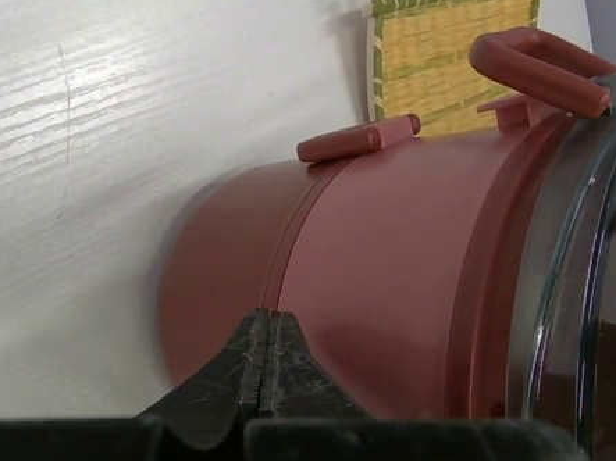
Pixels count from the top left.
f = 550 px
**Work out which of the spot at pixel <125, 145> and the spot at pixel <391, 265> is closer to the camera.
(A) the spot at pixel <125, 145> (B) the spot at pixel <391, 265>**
(B)

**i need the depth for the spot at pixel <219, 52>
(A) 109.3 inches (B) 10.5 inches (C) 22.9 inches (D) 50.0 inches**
(B)

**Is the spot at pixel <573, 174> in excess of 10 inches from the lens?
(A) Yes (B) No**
(B)

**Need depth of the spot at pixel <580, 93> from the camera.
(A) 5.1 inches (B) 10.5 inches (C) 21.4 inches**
(A)

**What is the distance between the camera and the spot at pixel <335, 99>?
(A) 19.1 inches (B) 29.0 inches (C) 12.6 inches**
(C)

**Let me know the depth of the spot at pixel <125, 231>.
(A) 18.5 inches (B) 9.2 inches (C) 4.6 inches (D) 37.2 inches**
(B)

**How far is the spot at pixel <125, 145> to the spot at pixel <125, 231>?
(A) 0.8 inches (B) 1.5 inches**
(B)

